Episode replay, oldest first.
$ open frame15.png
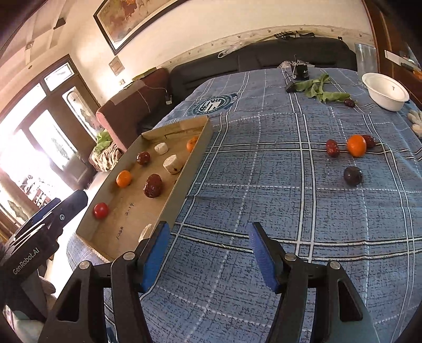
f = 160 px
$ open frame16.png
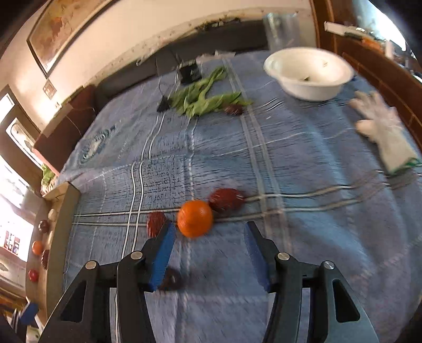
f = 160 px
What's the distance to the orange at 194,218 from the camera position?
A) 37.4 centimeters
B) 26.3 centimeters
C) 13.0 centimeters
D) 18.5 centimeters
C) 13.0 centimeters

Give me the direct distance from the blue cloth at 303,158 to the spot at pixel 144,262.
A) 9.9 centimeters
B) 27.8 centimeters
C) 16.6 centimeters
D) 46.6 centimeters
C) 16.6 centimeters

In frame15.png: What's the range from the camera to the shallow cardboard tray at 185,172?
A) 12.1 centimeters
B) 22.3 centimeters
B) 22.3 centimeters

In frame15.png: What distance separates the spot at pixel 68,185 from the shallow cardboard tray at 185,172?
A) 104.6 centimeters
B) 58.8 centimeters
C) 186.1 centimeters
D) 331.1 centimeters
D) 331.1 centimeters

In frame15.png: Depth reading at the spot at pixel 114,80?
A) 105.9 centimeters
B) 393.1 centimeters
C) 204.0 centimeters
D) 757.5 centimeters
C) 204.0 centimeters

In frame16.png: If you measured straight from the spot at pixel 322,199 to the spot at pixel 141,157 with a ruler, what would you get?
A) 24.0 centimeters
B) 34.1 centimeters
A) 24.0 centimeters

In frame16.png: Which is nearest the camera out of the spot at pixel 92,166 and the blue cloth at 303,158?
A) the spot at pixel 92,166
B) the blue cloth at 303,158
B) the blue cloth at 303,158

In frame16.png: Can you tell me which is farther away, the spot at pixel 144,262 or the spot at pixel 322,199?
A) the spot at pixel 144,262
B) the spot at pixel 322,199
B) the spot at pixel 322,199

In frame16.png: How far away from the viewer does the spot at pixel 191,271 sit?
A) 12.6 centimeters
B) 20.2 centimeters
A) 12.6 centimeters

